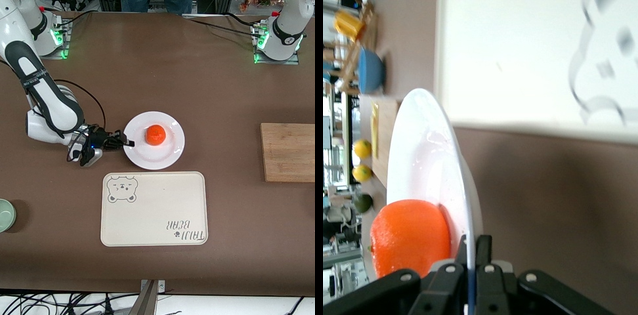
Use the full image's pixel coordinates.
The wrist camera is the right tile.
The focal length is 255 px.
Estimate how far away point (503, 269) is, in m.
0.13
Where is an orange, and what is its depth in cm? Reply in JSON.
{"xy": [409, 236], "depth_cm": 20.0}
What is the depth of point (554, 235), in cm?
21.5
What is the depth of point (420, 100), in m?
0.22
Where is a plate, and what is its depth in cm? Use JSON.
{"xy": [424, 150], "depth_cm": 25.8}
